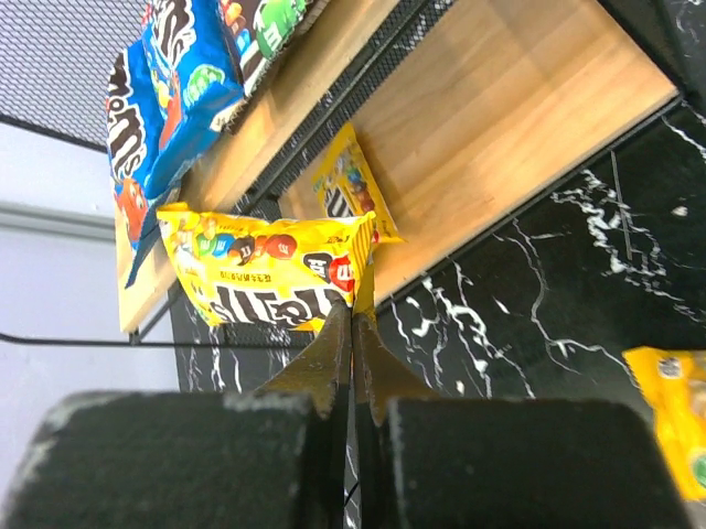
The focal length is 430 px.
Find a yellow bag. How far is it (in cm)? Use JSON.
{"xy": [246, 269], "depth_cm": 14.9}
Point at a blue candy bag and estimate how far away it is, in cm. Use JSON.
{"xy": [136, 121], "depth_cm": 21.3}
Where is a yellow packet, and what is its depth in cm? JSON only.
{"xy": [346, 190], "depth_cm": 32.1}
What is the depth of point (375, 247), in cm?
32.3
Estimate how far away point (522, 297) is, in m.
0.256
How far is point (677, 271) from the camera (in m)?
0.204
